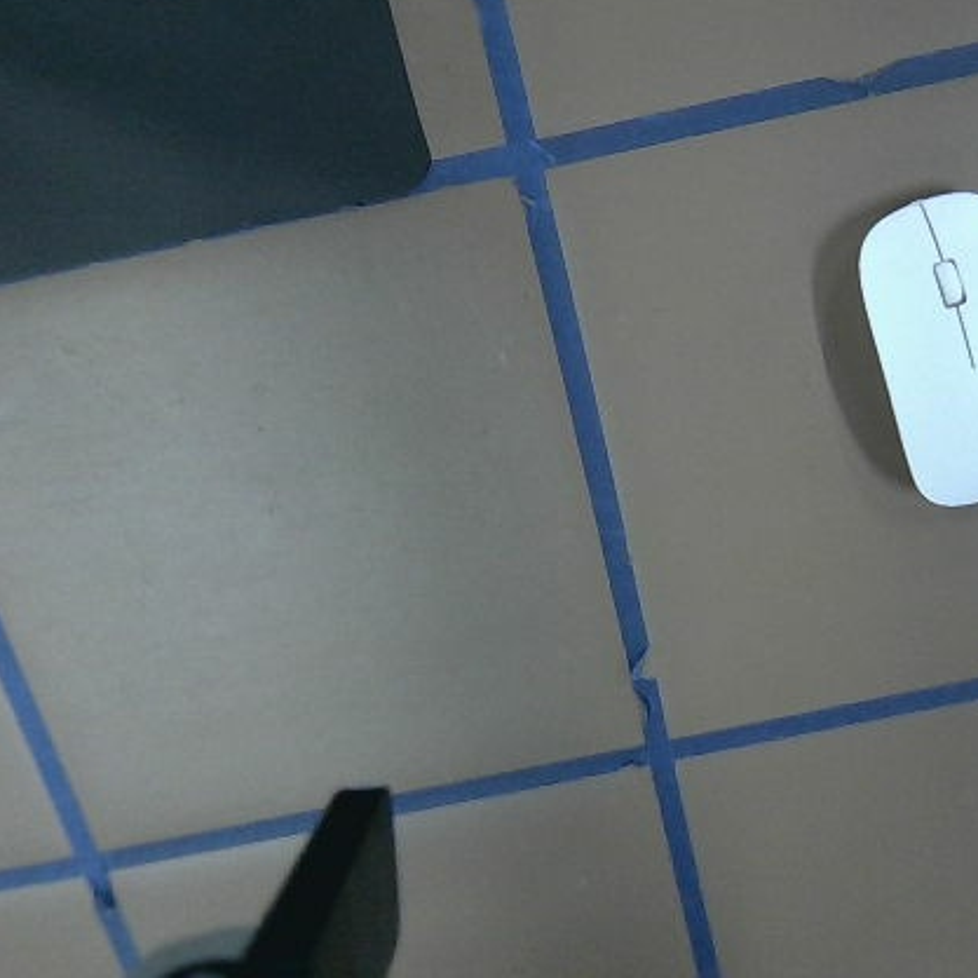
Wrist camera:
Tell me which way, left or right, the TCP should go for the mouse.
Right

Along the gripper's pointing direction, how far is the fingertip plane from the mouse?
7.7 inches

